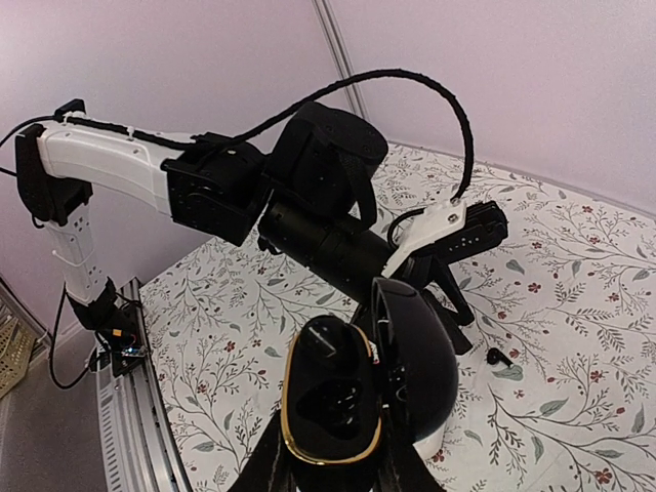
- Am I right that pixel <292, 289> is closer to the camera than pixel <46, 282>, or not? Write 1 for yes and 0 for no.
- 1
- hey which is further back, pixel <178, 449> or pixel <229, 369>
Answer in a sentence.
- Pixel <229, 369> is more distant.
- depth from camera for pixel <227, 331>
Tell me briefly.
- Depth: 51.5 cm.
- what is distance of pixel <391, 357> to the camera
Answer in a sentence.
- I'd estimate 8.2 cm.
- Depth reading at pixel <607, 110>? Answer in a sentence.
- It's about 38.3 cm away.
